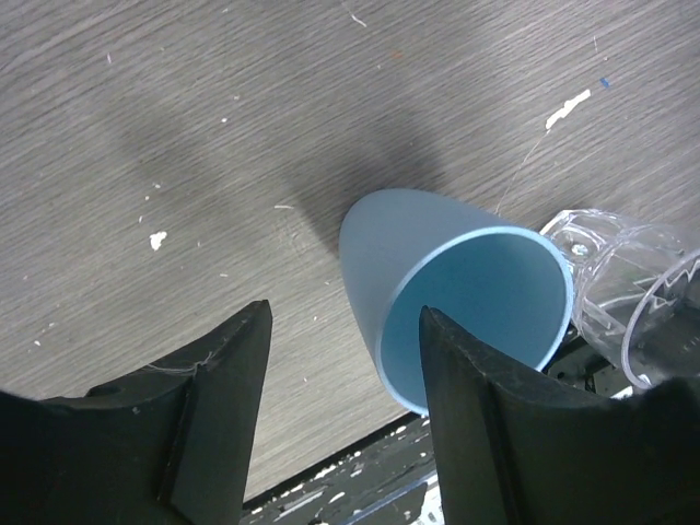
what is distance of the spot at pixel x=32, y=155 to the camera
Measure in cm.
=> Roughly 18.5 centimeters
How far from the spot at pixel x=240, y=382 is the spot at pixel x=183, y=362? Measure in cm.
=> Roughly 2.1 centimeters
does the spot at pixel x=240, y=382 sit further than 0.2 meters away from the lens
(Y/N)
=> N
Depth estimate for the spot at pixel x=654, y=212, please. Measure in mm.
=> Roughly 292 millimeters
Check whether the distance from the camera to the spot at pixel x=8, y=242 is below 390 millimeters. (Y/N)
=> Y
